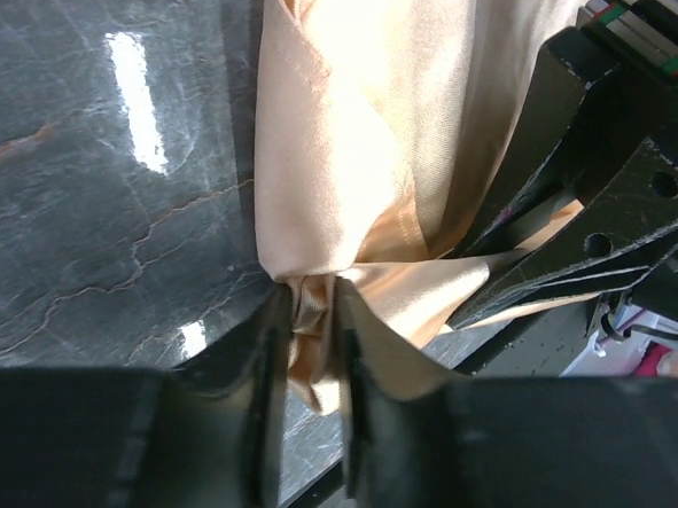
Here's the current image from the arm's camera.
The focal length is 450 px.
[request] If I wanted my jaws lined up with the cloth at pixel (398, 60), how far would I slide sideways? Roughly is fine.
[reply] Right by 3 cm
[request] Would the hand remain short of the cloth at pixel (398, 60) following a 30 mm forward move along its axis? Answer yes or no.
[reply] Yes
